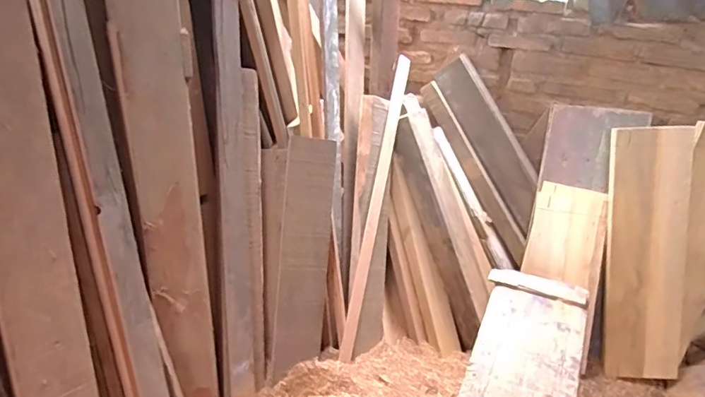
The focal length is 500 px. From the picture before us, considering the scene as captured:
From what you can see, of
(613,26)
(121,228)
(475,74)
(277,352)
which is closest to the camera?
(121,228)

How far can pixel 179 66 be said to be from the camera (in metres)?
0.871

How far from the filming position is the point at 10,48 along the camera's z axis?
692 mm

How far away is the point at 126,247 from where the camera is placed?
2.842 ft

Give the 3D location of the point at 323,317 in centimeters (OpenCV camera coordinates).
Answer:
(-7.4, 30.1, 126.7)

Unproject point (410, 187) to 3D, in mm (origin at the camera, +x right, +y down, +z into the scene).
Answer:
(164, -31, 1428)

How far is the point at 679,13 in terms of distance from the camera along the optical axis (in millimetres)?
1265

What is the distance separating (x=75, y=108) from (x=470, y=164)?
1187 millimetres

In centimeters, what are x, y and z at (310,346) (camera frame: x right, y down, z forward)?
(-10.1, 35.4, 119.8)

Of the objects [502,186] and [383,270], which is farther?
[502,186]

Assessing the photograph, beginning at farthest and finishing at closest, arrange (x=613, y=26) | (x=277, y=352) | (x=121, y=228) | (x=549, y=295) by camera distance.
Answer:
(x=613, y=26)
(x=277, y=352)
(x=549, y=295)
(x=121, y=228)

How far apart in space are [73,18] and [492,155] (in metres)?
1.217

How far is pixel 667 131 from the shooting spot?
1301 millimetres

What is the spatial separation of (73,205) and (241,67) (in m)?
0.425

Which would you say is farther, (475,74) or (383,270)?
(475,74)

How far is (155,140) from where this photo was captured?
0.874 m

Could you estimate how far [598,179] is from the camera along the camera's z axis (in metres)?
1.455

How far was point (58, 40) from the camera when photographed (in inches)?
29.21

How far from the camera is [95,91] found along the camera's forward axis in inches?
31.17

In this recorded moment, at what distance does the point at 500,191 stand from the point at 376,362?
0.684m

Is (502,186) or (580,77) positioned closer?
(580,77)

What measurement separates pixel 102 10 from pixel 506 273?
3.028 feet

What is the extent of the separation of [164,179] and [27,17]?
0.318m
